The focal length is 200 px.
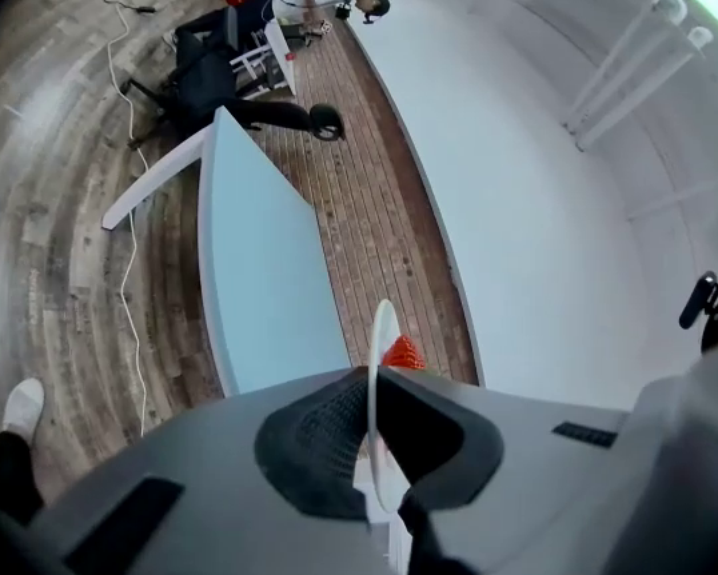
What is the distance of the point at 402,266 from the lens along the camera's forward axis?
1088 millimetres

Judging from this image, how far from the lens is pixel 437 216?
996 millimetres

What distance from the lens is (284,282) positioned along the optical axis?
0.613m

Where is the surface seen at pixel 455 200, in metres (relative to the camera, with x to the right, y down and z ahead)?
(0.506, -0.452, 0.928)

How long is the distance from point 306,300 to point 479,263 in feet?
2.756

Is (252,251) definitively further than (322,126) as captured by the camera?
No

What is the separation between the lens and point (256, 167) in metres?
0.542

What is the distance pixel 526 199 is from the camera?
0.873 metres

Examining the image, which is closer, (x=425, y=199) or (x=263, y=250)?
(x=263, y=250)

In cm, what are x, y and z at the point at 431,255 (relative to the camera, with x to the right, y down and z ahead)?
(40.5, -17.7, 106.9)

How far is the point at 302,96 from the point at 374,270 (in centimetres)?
155.2

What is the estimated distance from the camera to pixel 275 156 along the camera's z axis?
1.199m

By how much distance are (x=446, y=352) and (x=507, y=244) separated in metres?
0.681

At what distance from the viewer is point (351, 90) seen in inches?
45.68

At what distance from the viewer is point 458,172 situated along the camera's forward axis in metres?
0.926

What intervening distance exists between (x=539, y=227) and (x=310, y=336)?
1.306 metres

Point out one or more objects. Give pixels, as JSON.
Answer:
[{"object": "plate", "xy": [373, 375]}]

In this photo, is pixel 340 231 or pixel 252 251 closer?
pixel 252 251
